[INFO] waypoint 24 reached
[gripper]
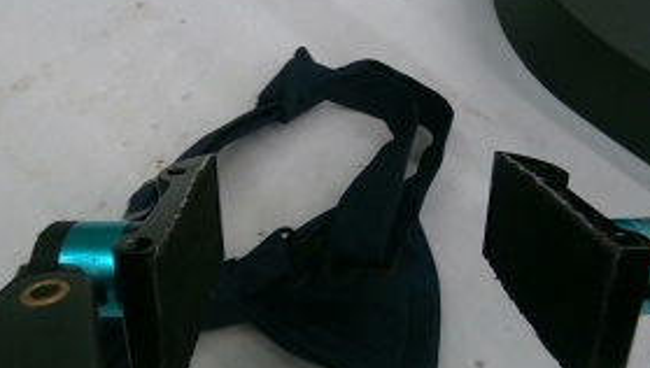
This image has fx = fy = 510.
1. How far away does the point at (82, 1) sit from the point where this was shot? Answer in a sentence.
From where the picture was taken, the point at (82, 1) is about 19.5 centimeters away.
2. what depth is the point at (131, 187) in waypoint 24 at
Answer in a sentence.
The z-distance from the camera to the point at (131, 187) in waypoint 24 is 15.8 centimeters.
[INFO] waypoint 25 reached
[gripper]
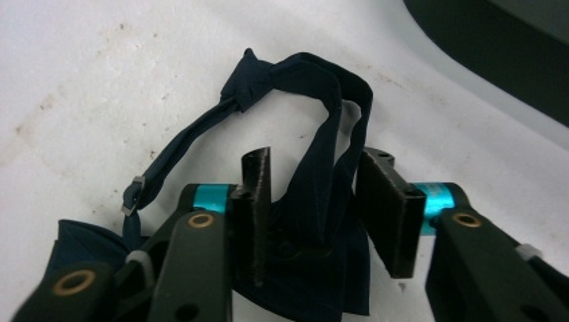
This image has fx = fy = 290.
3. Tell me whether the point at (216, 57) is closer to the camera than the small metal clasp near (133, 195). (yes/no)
no
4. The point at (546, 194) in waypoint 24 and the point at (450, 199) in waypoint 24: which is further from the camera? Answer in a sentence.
Of the pair the point at (546, 194) in waypoint 24 and the point at (450, 199) in waypoint 24, the one farther out is the point at (450, 199) in waypoint 24.
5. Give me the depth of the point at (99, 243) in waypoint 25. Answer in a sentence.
The estimated depth of the point at (99, 243) in waypoint 25 from the camera is 9.8 centimeters.
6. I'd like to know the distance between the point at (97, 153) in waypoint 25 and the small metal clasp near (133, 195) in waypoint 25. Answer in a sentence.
A string stretched from the point at (97, 153) in waypoint 25 to the small metal clasp near (133, 195) in waypoint 25 would measure 4.8 centimeters.
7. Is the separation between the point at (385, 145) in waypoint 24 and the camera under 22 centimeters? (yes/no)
yes
